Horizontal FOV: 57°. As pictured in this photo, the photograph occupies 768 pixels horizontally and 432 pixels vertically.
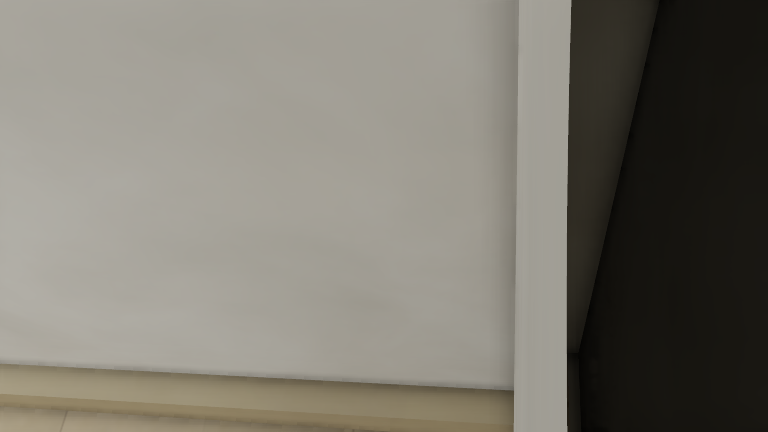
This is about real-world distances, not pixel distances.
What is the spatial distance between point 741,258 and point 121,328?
1.01 meters

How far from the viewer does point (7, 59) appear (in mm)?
603

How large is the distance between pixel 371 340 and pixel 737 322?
75.1 cm

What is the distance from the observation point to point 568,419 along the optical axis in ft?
4.28

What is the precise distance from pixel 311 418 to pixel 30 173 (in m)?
0.73

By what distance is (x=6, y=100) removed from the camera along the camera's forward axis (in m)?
0.65

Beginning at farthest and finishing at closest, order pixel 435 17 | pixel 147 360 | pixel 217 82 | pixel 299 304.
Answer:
1. pixel 147 360
2. pixel 299 304
3. pixel 217 82
4. pixel 435 17

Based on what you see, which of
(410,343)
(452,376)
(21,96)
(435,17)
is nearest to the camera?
(435,17)

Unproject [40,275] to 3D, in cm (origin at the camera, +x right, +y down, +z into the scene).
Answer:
(-48.6, 8.4, 100.8)

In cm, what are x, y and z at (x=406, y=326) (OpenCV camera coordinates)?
(3.3, 16.1, 103.6)

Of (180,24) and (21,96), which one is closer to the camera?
(180,24)

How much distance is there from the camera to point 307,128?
0.64 meters

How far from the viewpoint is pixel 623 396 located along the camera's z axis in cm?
79.8

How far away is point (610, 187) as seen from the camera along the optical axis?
0.87 metres

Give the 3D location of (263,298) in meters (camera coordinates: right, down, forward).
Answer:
(-0.169, 0.116, 0.999)

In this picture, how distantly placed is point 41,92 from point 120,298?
1.588 ft

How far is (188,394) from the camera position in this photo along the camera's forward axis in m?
1.33

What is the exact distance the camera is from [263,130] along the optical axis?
65.4 cm

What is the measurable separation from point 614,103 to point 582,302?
0.51 m

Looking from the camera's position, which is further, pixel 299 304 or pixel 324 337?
pixel 324 337

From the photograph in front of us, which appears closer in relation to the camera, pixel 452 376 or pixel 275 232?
pixel 275 232

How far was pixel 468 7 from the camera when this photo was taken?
0.50 meters

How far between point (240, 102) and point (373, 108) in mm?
117
